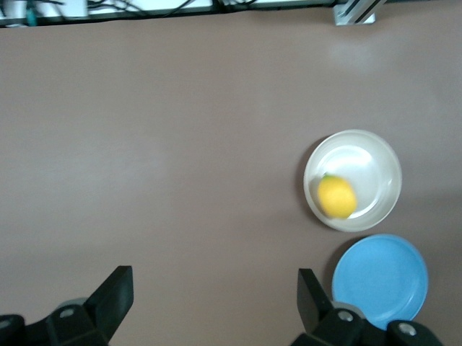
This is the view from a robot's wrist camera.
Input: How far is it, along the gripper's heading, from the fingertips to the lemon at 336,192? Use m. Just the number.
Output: 0.348
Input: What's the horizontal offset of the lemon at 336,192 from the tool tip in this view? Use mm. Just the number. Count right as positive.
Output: 197
